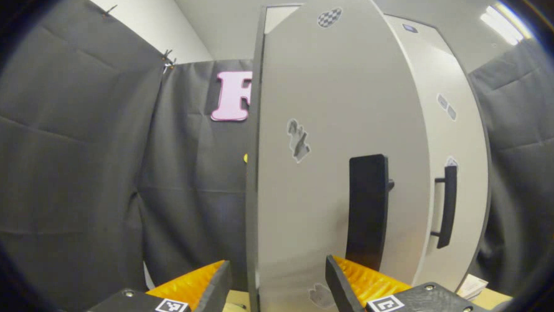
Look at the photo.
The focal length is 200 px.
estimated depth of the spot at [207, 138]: 0.94 meters.
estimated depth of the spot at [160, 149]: 0.90 meters.
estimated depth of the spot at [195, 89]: 1.03 meters.
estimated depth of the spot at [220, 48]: 2.66 meters.
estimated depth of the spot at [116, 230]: 0.61 meters.
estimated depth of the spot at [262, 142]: 0.36 meters.
